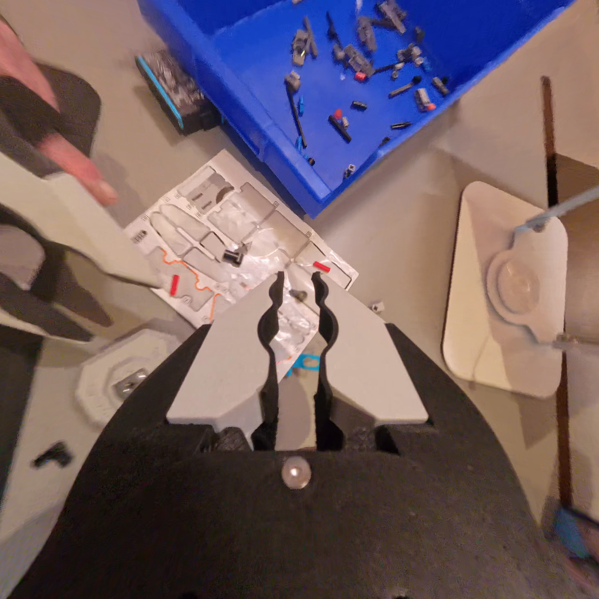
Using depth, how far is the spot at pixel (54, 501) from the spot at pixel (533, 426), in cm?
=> 43.9 centimetres
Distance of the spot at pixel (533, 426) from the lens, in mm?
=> 281 millimetres
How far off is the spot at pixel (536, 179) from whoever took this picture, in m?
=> 0.328 metres
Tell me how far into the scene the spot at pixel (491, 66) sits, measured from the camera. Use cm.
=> 17.3 centimetres
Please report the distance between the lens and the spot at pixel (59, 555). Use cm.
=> 4.2 centimetres
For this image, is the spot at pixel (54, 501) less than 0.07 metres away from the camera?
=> no
